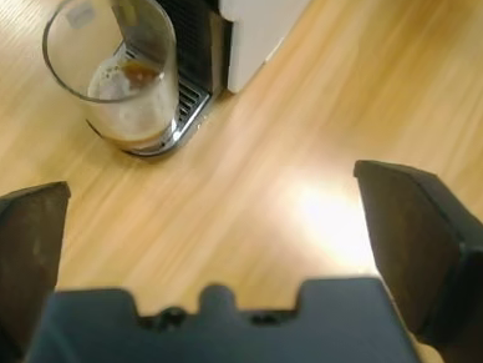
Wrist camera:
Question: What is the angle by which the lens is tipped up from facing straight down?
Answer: Roughly 17°.

